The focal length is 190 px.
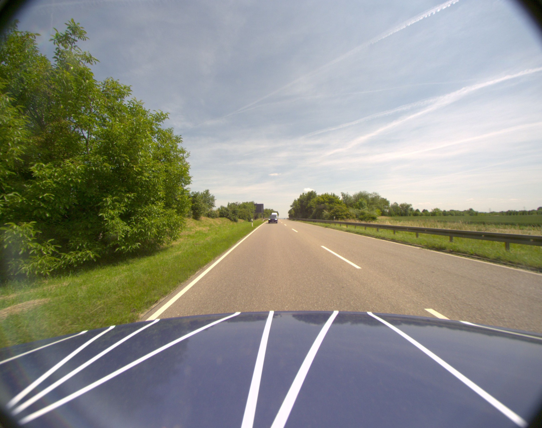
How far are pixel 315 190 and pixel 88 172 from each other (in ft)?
172

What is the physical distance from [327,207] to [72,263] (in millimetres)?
36229

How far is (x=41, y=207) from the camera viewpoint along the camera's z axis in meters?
4.88

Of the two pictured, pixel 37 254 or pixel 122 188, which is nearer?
pixel 37 254

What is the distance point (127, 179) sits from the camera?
20.4 feet

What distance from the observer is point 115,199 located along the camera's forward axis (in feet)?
19.6

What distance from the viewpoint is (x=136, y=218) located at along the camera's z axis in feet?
22.9

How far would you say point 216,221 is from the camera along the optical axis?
27700 millimetres

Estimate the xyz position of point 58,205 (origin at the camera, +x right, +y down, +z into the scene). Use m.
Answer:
(-5.76, -0.27, 5.14)

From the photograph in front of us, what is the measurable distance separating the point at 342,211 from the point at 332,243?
80.7 feet

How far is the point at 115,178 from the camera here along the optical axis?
6.31m

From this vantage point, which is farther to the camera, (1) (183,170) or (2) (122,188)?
(1) (183,170)

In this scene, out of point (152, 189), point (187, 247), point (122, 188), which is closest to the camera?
point (122, 188)

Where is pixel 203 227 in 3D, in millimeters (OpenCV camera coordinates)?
(-7070, 1226, 19741)

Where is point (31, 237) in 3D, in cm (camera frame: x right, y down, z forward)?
(-571, 52, 452)

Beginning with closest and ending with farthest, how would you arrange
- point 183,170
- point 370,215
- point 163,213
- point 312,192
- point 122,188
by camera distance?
point 122,188
point 163,213
point 183,170
point 370,215
point 312,192

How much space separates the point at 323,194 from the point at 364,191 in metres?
27.0

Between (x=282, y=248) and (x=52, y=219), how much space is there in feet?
26.2

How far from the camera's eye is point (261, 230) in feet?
67.7

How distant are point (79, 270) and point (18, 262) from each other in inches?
52.3

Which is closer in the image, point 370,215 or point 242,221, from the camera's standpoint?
point 242,221

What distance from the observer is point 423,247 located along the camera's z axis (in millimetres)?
8424

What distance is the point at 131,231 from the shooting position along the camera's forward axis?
6435 mm
